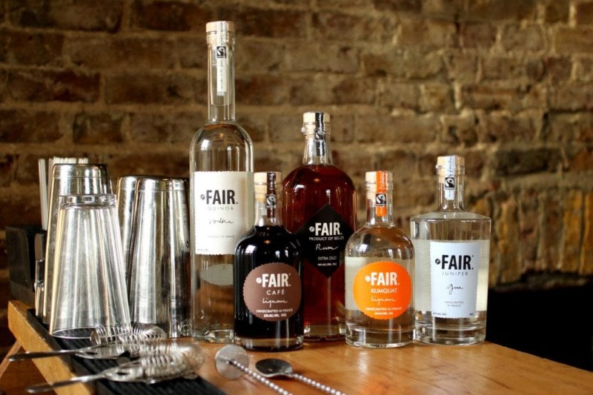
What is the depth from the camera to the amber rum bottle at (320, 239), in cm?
98.0
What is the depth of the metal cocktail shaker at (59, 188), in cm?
104.5
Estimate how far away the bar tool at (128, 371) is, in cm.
77.1
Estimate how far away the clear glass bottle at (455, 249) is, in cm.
95.7
